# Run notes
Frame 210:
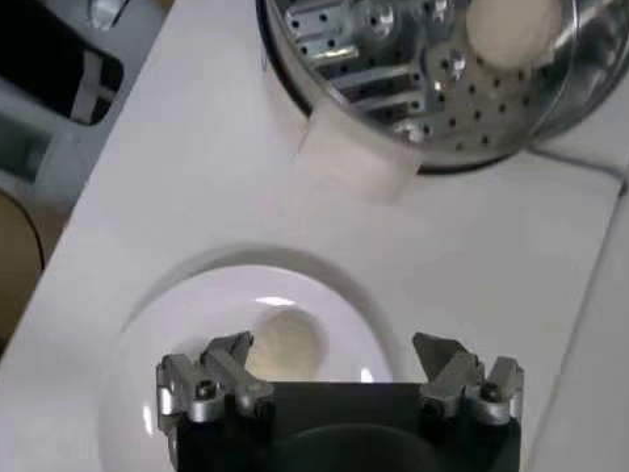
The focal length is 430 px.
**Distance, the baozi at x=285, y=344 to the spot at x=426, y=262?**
approximately 18.5 cm

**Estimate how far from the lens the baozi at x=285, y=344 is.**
approximately 46.4 cm

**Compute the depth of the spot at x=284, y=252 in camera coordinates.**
approximately 47.6 cm

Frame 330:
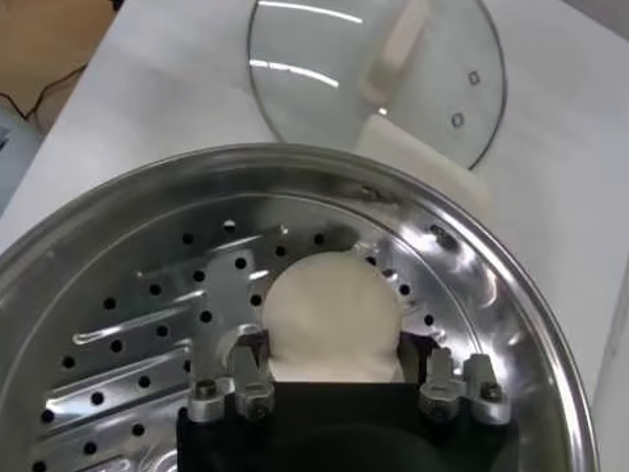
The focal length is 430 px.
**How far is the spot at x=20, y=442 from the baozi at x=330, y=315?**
approximately 16.7 cm

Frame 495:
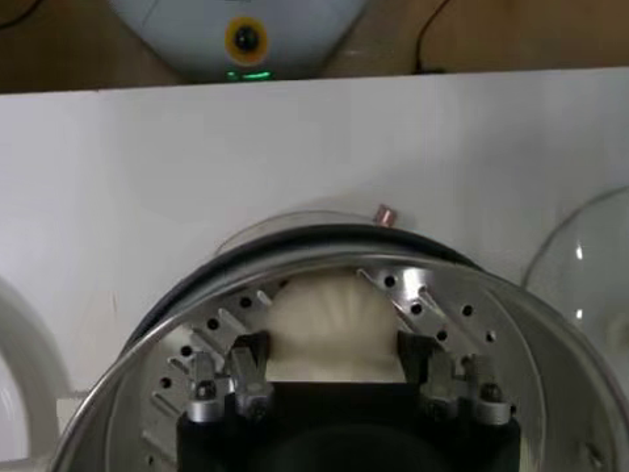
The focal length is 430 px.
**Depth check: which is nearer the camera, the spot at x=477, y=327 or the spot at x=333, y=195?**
the spot at x=477, y=327

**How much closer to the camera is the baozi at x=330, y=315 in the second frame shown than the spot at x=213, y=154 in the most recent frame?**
14.4 cm

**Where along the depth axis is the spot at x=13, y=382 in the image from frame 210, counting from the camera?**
approximately 43.5 cm

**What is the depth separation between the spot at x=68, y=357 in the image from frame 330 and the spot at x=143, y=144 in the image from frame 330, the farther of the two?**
approximately 17.2 cm

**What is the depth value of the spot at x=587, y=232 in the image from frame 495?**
approximately 42.9 cm

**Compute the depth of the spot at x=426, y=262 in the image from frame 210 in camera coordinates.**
approximately 49.3 cm

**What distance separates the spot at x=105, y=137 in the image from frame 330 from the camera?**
approximately 39.2 cm

